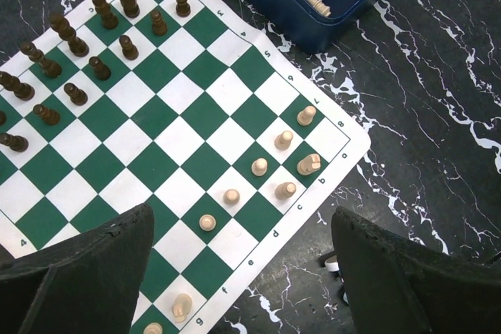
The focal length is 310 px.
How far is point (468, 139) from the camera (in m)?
0.350
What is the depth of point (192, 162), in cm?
31.4
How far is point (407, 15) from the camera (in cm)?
36.8
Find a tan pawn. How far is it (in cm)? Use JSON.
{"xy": [306, 114], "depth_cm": 31.0}
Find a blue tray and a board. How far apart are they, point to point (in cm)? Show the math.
Blue tray: pixel (311, 30), depth ≈ 31.1 cm
Board: pixel (162, 141), depth ≈ 31.5 cm
Gap in the image plane ≈ 18.9 cm
Depth gap = 31.5 − 31.1 = 0.4 cm
Distance = √(gap in the image plane² + depth gap²) = √(18.9² + 0.4²) = 18.9 cm
